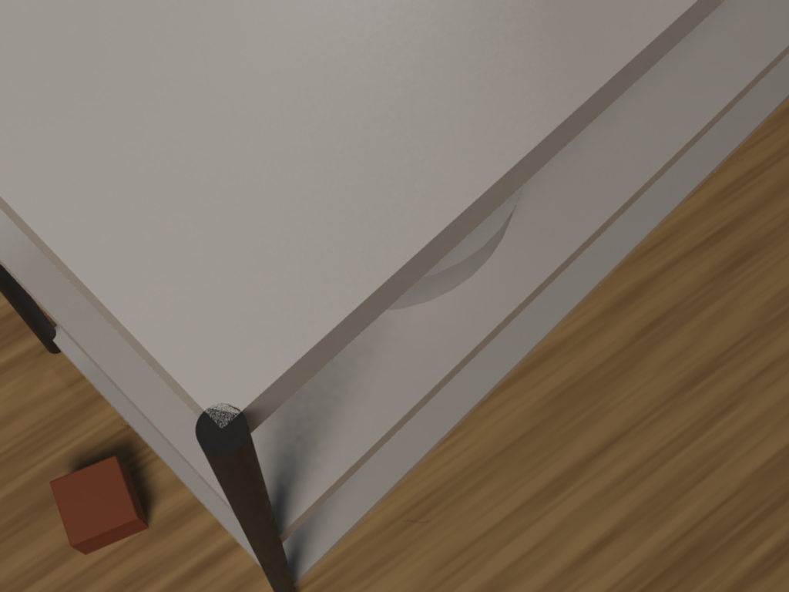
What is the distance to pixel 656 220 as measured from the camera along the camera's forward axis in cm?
52.1

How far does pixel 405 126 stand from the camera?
19.3 centimetres

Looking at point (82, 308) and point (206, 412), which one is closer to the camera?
point (206, 412)

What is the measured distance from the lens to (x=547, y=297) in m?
0.50

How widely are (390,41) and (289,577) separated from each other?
23.5 centimetres

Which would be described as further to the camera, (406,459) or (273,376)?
(406,459)

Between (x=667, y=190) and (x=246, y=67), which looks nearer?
(x=246, y=67)

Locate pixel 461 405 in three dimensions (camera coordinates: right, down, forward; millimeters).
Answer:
(32, 51, 479)

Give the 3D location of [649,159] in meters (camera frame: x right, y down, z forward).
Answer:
(0.091, -0.049, 0.364)

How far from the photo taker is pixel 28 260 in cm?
33.5

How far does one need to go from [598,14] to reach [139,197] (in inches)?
3.85

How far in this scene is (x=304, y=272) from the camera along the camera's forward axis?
181 millimetres

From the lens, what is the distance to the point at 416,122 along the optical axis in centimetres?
19.4

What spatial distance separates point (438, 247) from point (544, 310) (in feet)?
1.03

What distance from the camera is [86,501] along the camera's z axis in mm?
440

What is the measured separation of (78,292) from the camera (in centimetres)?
33.2

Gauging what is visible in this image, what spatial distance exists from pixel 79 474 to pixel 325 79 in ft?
0.99
